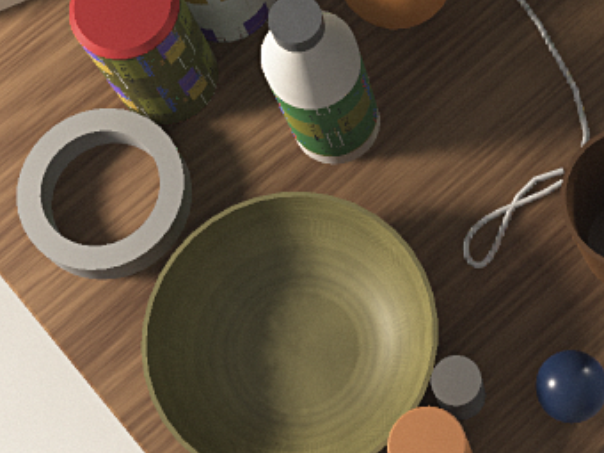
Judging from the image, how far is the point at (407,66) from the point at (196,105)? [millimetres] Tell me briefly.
Roughly 138 mm in a straight line.

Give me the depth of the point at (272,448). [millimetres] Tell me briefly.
The depth is 1008 mm.

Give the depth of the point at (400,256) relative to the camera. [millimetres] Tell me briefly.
Looks like 1007 mm.

